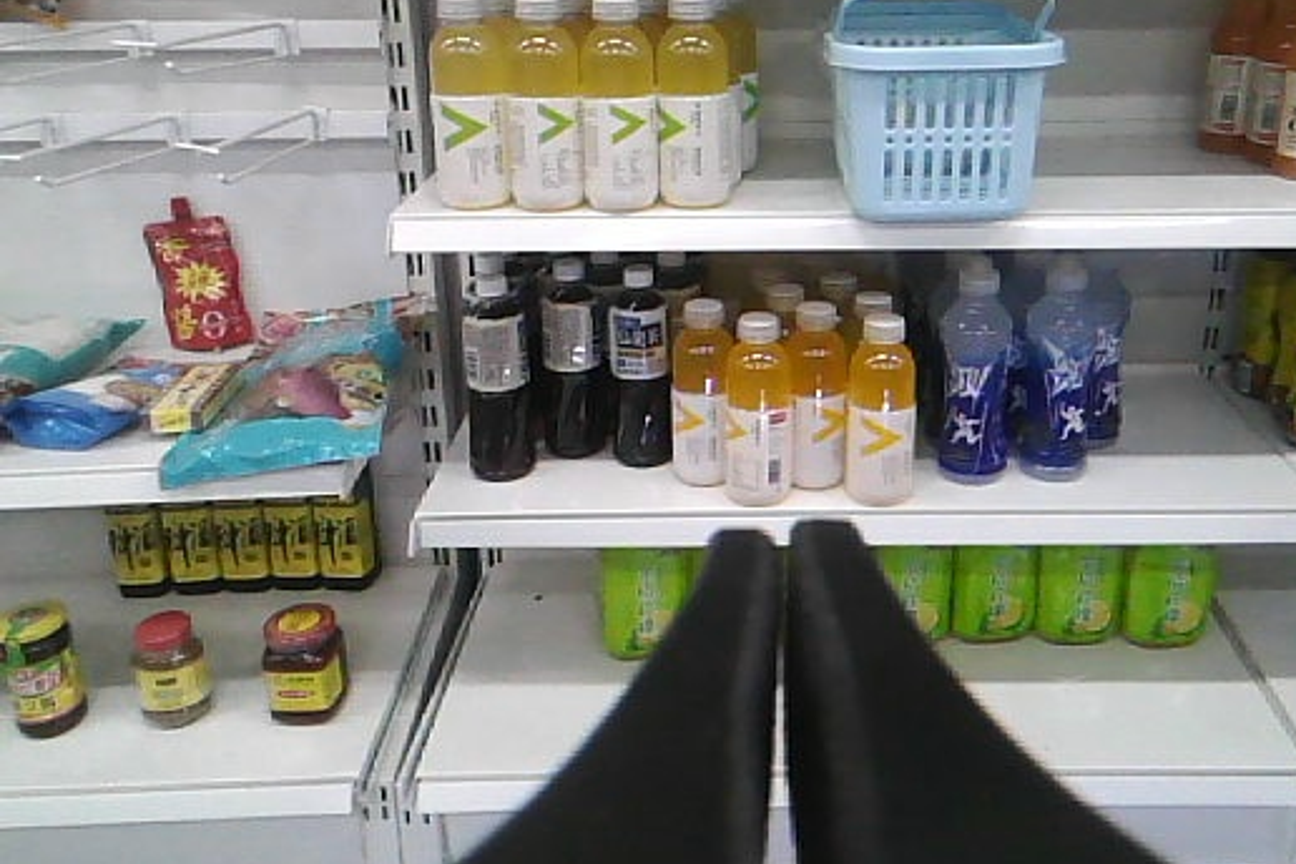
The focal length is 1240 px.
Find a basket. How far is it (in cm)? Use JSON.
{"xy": [935, 74], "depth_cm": 101.6}
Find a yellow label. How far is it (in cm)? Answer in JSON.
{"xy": [169, 689], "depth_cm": 125.4}
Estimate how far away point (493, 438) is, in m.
1.238
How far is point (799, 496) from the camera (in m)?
1.220
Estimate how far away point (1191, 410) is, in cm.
142.0
